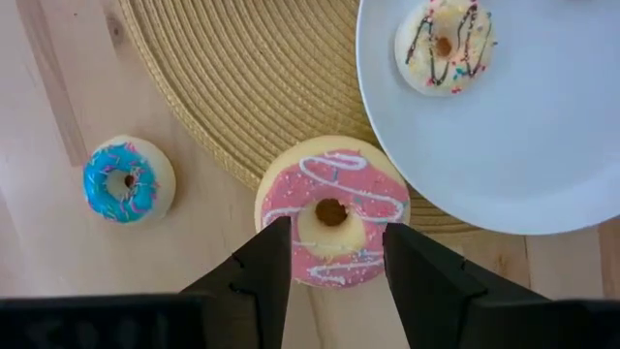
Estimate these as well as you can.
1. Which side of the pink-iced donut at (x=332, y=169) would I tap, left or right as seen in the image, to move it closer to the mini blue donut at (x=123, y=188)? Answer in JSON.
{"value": "right"}
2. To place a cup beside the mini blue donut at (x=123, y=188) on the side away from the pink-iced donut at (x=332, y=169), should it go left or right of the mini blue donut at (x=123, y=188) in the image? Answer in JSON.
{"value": "left"}
